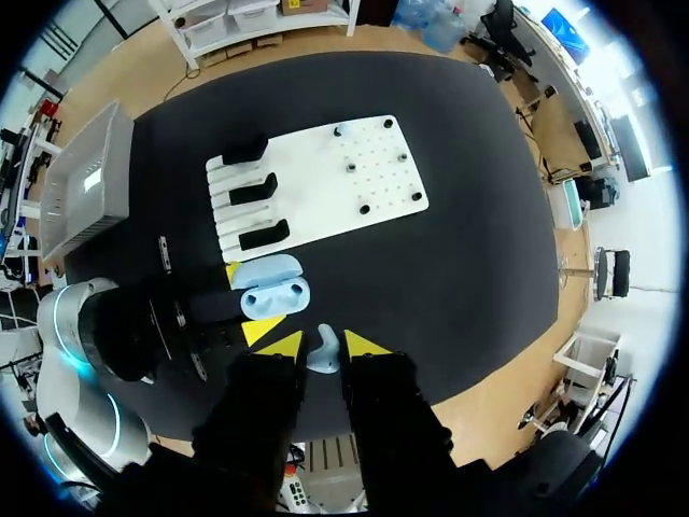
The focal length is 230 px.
- Depth estimate for pixel (390, 263), please. I need it in millimetres.
- about 305 mm
- How far into the scene is pixel (235, 124), counting from the camera (millimetres)?
- about 293 mm
- Could you estimate how far pixel (240, 77) is from the camera (millimetres)?
- about 295 mm
- What distance is pixel (327, 236) from the camera at (millimetres)?
- about 295 mm
- What is the depth value of pixel (284, 147) (millimetres)?
- about 290 mm
- What's the range from the camera to pixel (184, 176) (millimetres)?
- about 286 mm
- I want to know how far pixel (306, 176) is from the camera. I need it in millimetres.
- about 292 mm
